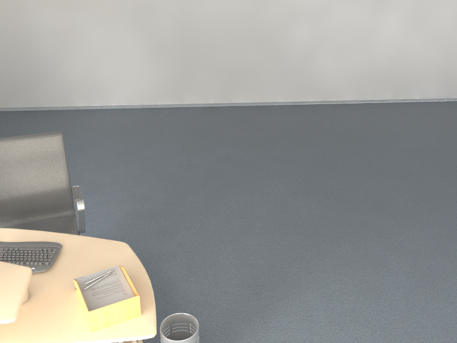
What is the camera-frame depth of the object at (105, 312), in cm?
247.2
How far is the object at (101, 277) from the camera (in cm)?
252.8
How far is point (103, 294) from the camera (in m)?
2.416
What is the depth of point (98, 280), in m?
2.498
